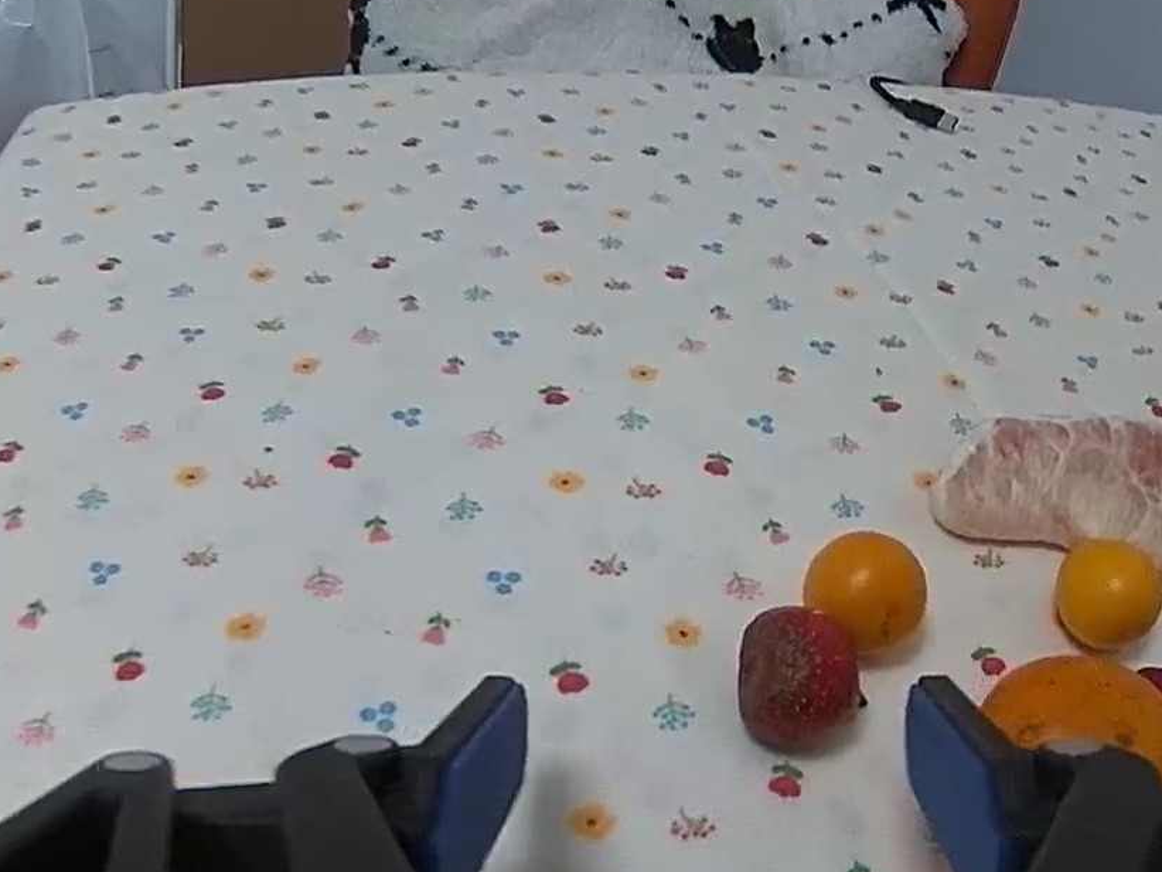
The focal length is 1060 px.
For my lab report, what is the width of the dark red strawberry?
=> about 0.9 inches
